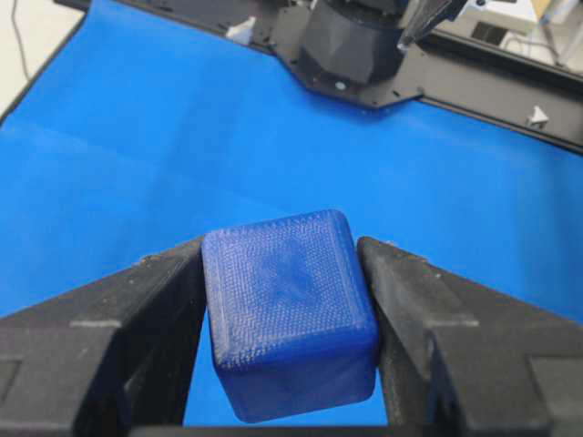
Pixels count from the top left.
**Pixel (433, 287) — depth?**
I'd estimate 4.2 in.

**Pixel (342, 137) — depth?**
I'd estimate 26.5 in.

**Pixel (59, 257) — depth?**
I'd estimate 19.1 in.

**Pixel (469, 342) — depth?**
I'd estimate 3.3 in.

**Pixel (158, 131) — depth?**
I'd estimate 23.7 in.

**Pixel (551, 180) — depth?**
I'd estimate 28.2 in.

